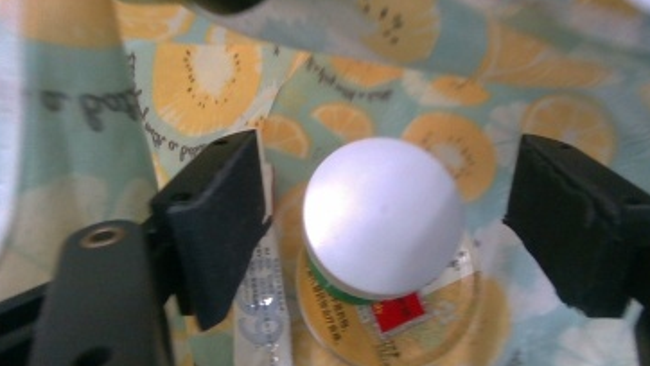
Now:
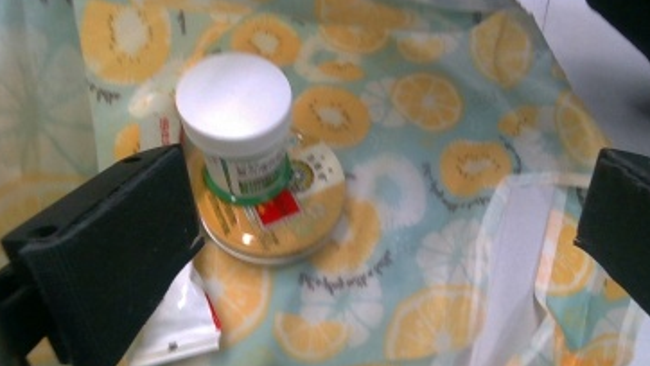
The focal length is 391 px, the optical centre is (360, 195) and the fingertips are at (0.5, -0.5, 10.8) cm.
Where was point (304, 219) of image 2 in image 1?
[430, 325]
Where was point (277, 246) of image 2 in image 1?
[397, 361]
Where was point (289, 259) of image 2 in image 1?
out of view
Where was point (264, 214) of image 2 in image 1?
[383, 316]
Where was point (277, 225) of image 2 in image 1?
[398, 332]
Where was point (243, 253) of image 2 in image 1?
out of view
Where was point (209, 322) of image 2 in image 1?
out of view
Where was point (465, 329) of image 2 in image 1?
out of view
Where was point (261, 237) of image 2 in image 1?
[378, 348]
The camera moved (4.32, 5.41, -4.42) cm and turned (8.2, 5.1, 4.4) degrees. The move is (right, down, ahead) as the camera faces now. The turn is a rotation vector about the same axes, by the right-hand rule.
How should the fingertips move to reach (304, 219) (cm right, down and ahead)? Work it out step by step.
Same point in image 1: (430, 325)
Lens distortion: small
Without the rotation = (430, 325) rotated by (-8.2, -5.1, -4.4) degrees = (410, 384)
Shift in y = 384 − 219 = 165 px
Pixels from centre = 384 − 195 = 189 px
Depth = (focal length × move down − pixels from centre × move ahead) / shift = (391 × 5.41 − 189 × (-4.42)) / 165 = (2115.31 − (-835.38)) / 165 = 2950.69 / 165 = 17.9 cm
Right of the camera = (x − centre x) × depth / focal length = (304 − 360) × 17.9 / 391 = -2.6 cm
Down from the camera = (y − centre y) × depth / focal length = (219 − 195) × 17.9 / 391 = 1.1 cm
From the fingertips = (right, down, depth) − fingertips = (-2.6, 1.1, 17.9) − (0.5, -0.5, 10.8) = (-3.1, 1.6, 7.1) cm
Between the fingers? no
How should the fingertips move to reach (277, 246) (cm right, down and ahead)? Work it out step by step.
Same point in image 1: (397, 361)
Lens distortion: small
Without the rotation = (397, 361) rotated by (-8.2, -5.1, -4.4) degrees = (379, 428)
Shift in y = 428 − 246 = 182 px
Pixels from centre = 428 − 195 = 233 px
Depth = (focal length × move down − pixels from centre × move ahead) / shift = (391 × 5.41 − 233 × (-4.42)) / 182 = (2115.31 − (-1029.86)) / 182 = 3145.17 / 182 = 17.3 cm
Right of the camera = (x − centre x) × depth / focal length = (277 − 360) × 17.3 / 391 = -3.7 cm
Down from the camera = (y − centre y) × depth / focal length = (246 − 195) × 17.3 / 391 = 2.3 cm
From the fingertips = (right, down, depth) − fingertips = (-3.7, 2.3, 17.3) − (0.5, -0.5, 10.8) = (-4.2, 2.8, 6.5) cm
Between the fingers? no
